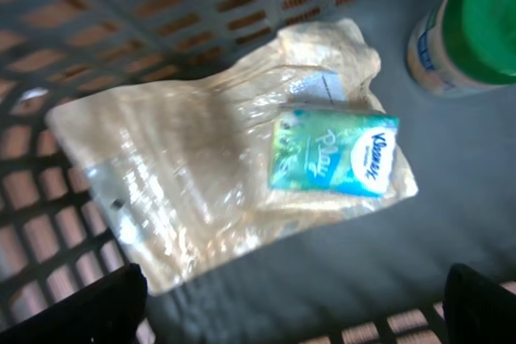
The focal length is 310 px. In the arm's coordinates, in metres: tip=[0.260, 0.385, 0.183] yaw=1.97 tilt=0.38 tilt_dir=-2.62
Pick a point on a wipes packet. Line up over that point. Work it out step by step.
Wipes packet: at (333, 144)
Spot straight below the gripper: (288, 204)
Error right in the picture ≈ 0.027 m
Error up in the picture ≈ 0.044 m
Picture right, in the arm's axes = (cos(yaw), sin(yaw)) = (cos(1.97), sin(1.97)) = (-0.389, 0.921)
Picture up, in the arm's axes = (-sin(yaw), cos(yaw)) = (-0.921, -0.389)
Move = error right × picture right + error up × picture up = 0.027 × (-0.389, 0.921) + 0.044 × (-0.921, -0.389) = (-0.051, 0.008) m
Goal = tip + move = (0.260, 0.385) + (-0.051, 0.008) = (0.209, 0.393) m
Distance to move = √((-0.051)² + 0.008²) = 0.052 m
Lined up before moving (within 0.02 m)? 0.052 ≥ 0.02, so no
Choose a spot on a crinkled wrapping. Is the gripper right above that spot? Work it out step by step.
Crinkled wrapping: at (166, 142)
Spot straight below the gripper: (288, 204)
Error right in the picture ≈ -0.088 m
Error up in the picture ≈ 0.045 m
Picture right, in the arm's axes = (cos(yaw), sin(yaw)) = (cos(1.97), sin(1.97)) = (-0.389, 0.921)
Picture up, in the arm's axes = (-sin(yaw), cos(yaw)) = (-0.921, -0.389)
Move = error right × picture right + error up × picture up = -0.088 × (-0.389, 0.921) + 0.045 × (-0.921, -0.389) = (-0.007, -0.099) m
Goal = tip + move = (0.260, 0.385) + (-0.007, -0.099) = (0.253, 0.286) m
Distance to move = √((-0.007)² + (-0.099)²) = 0.099 m
Lined up (within 0.02 m)? 0.099 ≥ 0.02, so no
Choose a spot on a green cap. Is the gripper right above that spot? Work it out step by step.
Green cap: at (512, 38)
Spot straight below the gripper: (288, 204)
Error right in the picture ≈ 0.111 m
Error up in the picture ≈ 0.096 m
Picture right, in the arm's axes = (cos(yaw), sin(yaw)) = (cos(1.97), sin(1.97)) = (-0.389, 0.921)
Picture up, in the arm's axes = (-sin(yaw), cos(yaw)) = (-0.921, -0.389)
Move = error right × picture right + error up × picture up = 0.111 × (-0.389, 0.921) + 0.096 × (-0.921, -0.389) = (-0.132, 0.065) m
Goal = tip + move = (0.260, 0.385) + (-0.132, 0.065) = (0.128, 0.450) m
Distance to move = √((-0.132)² + 0.065²) = 0.147 m
Lined up (within 0.02 m)? 0.147 ≥ 0.02, so no
